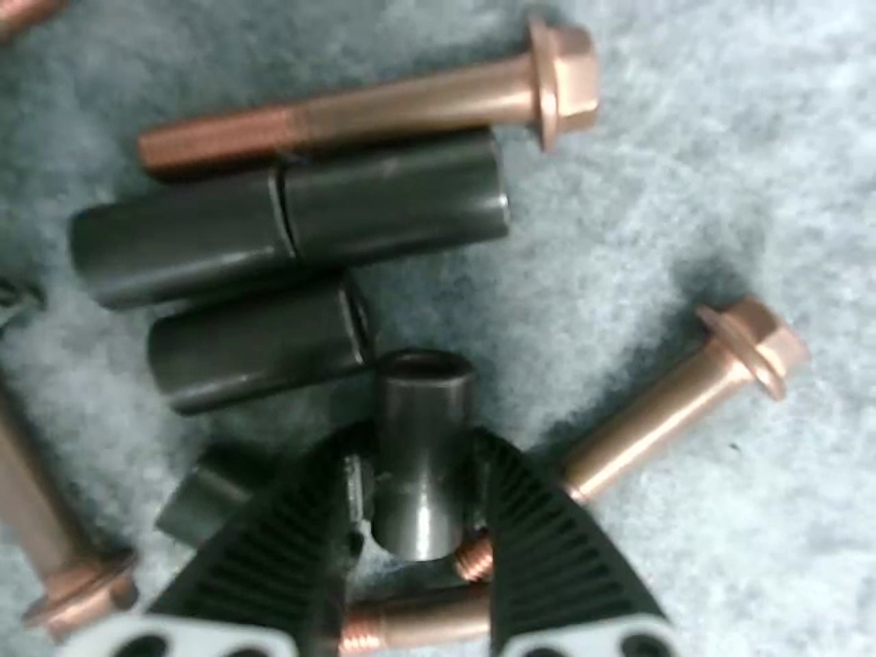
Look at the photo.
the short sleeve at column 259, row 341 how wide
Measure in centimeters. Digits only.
1.6

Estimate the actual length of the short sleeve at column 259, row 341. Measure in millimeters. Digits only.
34

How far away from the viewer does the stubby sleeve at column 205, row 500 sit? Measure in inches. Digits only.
4.3

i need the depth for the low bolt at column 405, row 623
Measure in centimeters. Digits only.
11.9

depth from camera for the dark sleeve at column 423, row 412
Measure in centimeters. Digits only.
9.8

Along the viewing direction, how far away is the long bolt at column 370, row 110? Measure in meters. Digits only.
0.094

